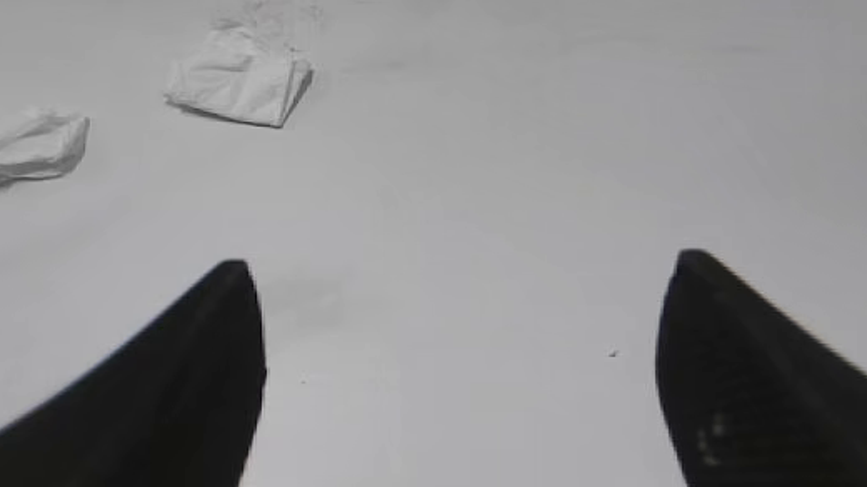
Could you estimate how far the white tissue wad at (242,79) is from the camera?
0.424 metres.
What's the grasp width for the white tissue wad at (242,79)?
0.062 metres.
